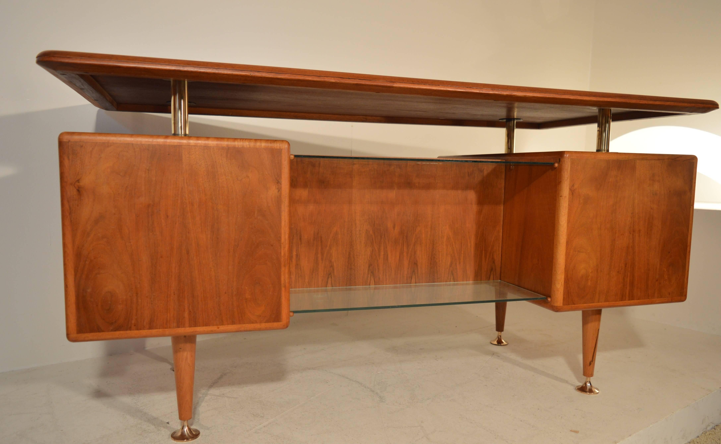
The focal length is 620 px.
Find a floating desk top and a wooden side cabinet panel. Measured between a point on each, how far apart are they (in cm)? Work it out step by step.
Floating desk top: pixel (340, 96), depth ≈ 143.0 cm
Wooden side cabinet panel: pixel (174, 234), depth ≈ 124.7 cm
Offset in the image plane ≈ 45.4 cm
Depth offset = 143.0 - 124.7 = 18.3 cm
Straight-line distance = √(offset in the image plane² + depth offset²) = √(45.4² + 18.3²) = 48.9 cm
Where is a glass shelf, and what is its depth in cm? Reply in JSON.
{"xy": [419, 161], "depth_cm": 150.3}
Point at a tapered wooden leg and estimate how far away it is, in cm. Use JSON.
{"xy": [590, 347], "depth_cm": 161.7}
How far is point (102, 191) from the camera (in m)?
1.21
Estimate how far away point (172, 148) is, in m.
1.23
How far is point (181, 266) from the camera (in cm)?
125.7
